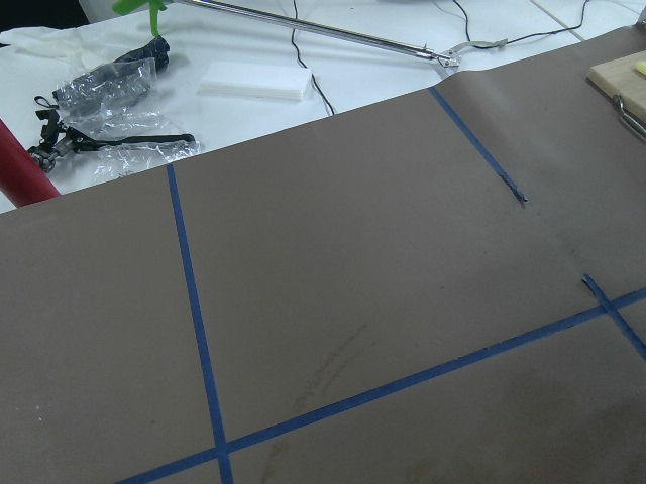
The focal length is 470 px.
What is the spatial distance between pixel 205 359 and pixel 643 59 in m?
0.71

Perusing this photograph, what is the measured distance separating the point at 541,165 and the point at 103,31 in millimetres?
987

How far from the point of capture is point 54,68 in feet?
3.20

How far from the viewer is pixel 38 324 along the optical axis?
1.711 feet

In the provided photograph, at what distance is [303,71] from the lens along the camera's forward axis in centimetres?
90.6

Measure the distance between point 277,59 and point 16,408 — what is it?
76.8 centimetres

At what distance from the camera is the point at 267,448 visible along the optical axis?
0.42m

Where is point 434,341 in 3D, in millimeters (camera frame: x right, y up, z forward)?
(111, -97, 469)

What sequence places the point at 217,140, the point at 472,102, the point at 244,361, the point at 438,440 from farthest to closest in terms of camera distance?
the point at 217,140 → the point at 472,102 → the point at 244,361 → the point at 438,440

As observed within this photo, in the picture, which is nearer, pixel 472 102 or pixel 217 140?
pixel 472 102

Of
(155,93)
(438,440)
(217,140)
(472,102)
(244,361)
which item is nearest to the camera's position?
(438,440)

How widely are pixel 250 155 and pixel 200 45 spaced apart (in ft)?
1.69

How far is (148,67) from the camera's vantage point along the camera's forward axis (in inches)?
34.87

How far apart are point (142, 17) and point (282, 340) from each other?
95.9 centimetres

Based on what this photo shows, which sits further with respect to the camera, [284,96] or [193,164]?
[284,96]

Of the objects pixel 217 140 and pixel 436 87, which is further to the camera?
pixel 217 140

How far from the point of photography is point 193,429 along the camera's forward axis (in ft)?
1.44

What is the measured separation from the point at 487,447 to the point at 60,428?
0.40 metres

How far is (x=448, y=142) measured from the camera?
631 millimetres

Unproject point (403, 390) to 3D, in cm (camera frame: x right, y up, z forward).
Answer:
(7.5, -13.8, 44.3)

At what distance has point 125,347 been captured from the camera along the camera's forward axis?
496mm

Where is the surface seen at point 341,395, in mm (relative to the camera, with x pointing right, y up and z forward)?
(17, -144, 445)

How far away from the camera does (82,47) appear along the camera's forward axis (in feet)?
3.29
